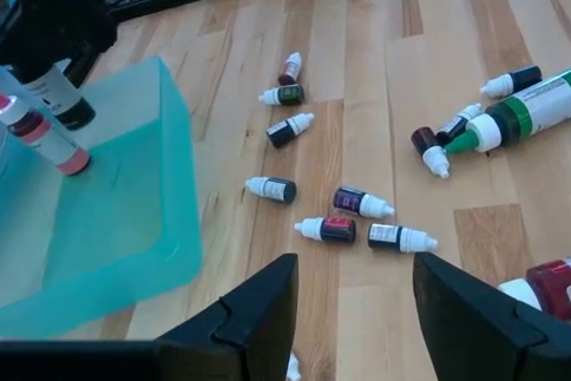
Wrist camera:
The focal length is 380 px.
Find the depth of the small pink-capped bottle located at (x=34, y=129). (Unit: inches)

Around 15.2 inches.

so is the small pink-capped bottle located at (x=34, y=129) left of the tool tip or what
Write 1 for yes and 0 for no.

1

